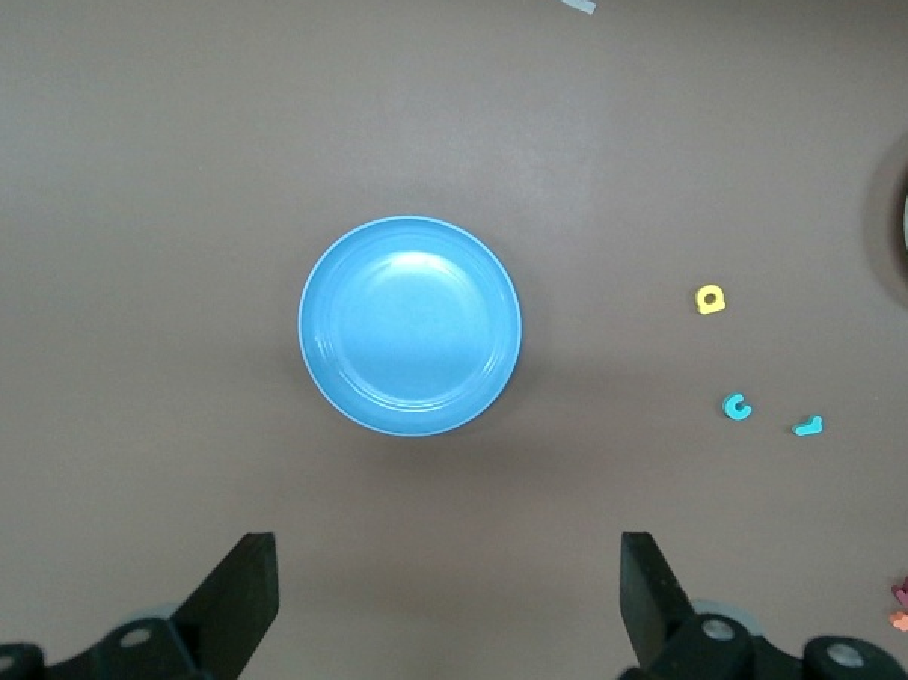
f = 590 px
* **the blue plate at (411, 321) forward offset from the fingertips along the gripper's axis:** 0.38 meters
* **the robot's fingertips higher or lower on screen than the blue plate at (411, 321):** Lower
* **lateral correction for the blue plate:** Left
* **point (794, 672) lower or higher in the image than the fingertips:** Lower
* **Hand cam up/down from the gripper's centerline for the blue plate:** Up
